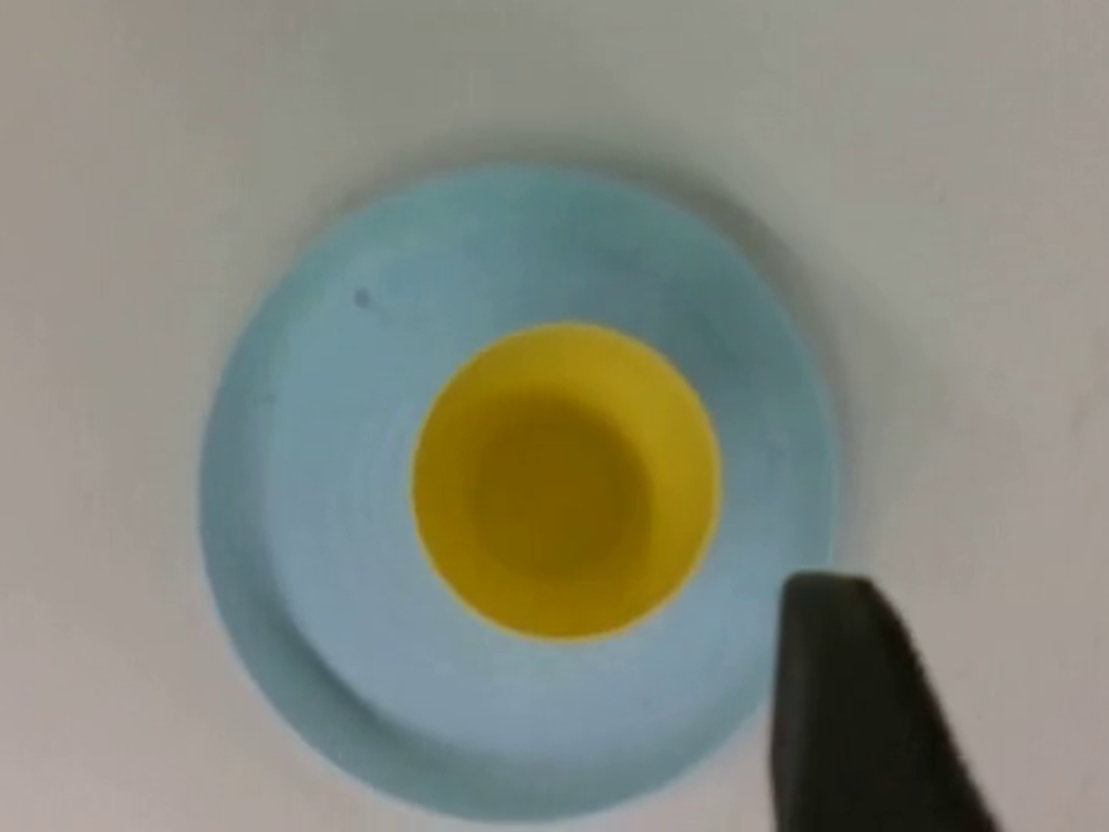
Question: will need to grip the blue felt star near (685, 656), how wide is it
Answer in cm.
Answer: no blue felt star in this image

Question: What's the minimum gripper opening that fits around the plate near (304, 501) in cm?
Answer: 17.8 centimeters

